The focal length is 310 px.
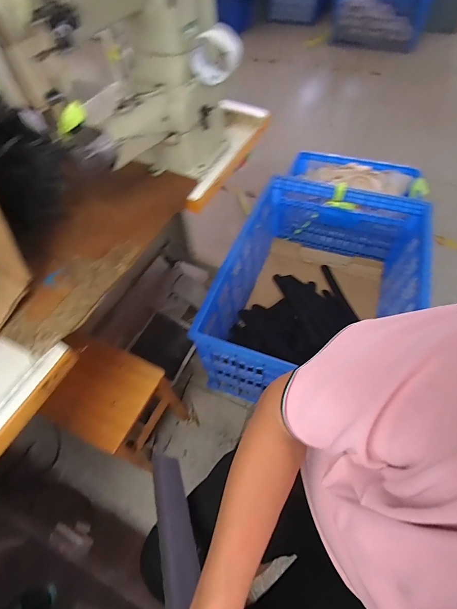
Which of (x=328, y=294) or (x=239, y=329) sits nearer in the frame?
(x=239, y=329)

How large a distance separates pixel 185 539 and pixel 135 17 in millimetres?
836

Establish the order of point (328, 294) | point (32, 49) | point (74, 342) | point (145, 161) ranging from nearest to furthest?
point (32, 49), point (145, 161), point (74, 342), point (328, 294)

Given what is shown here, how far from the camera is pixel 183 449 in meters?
1.075

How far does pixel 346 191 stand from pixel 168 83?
0.814 m

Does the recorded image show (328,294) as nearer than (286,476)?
No

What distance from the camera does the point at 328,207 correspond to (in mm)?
1286

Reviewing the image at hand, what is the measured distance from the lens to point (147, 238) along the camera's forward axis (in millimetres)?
642

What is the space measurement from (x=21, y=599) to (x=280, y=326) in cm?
104.9

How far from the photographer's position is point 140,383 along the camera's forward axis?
2.627ft

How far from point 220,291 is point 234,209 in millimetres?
837

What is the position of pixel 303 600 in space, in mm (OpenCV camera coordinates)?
(101, 394, 408)

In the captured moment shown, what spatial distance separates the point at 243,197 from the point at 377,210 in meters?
0.813

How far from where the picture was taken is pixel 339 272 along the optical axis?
4.752ft

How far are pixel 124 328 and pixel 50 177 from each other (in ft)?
2.572

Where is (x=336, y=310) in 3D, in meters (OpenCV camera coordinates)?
(0.465, 0.024, 1.331)

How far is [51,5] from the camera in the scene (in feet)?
1.244

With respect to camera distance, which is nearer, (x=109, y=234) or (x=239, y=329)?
(x=109, y=234)

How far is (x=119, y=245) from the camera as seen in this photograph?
606mm

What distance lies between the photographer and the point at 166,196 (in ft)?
2.196

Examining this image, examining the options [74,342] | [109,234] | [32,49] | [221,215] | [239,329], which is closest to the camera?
[32,49]

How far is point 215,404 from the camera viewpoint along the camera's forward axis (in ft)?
3.846

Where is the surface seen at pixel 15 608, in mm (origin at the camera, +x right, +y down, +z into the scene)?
(-441, 629, 636)
